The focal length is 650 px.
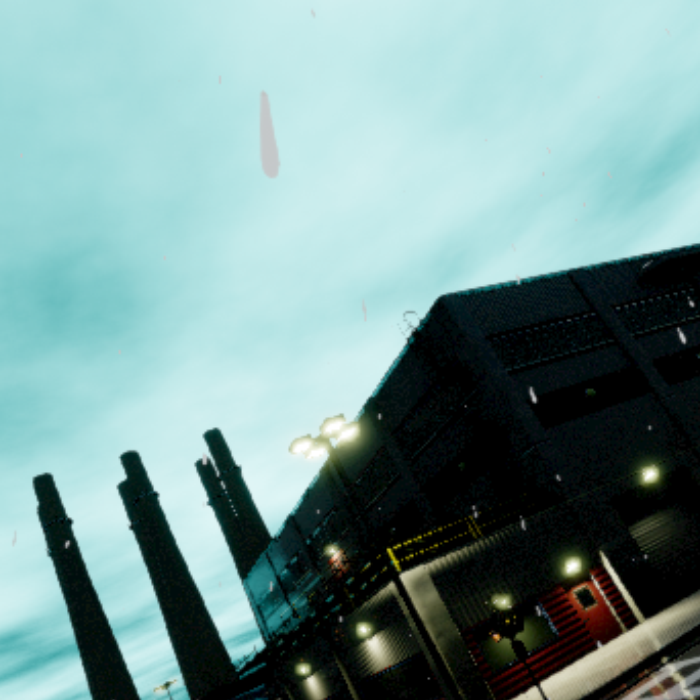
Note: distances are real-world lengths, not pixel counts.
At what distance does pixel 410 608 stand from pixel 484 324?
14.0m

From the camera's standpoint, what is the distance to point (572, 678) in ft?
58.2

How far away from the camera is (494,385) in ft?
88.7

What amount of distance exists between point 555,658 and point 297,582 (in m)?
30.6

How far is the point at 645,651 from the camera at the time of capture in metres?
16.5

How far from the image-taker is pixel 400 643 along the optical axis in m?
21.5

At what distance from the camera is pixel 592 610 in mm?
22416

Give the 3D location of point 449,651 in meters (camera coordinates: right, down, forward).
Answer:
(3.09, 9.52, 19.31)

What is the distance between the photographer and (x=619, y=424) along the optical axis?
93.1ft

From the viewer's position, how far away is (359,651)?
24.2m

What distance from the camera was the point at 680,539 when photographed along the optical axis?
2618 cm

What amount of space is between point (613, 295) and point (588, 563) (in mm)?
14936

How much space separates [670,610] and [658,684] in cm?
987

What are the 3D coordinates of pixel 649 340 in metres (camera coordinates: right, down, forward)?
(14.10, -0.01, 32.53)

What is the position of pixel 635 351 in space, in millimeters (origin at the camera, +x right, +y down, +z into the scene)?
(12987, 446, 31341)

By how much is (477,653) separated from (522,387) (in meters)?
11.6

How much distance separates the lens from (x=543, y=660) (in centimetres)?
2048

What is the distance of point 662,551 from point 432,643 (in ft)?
39.3
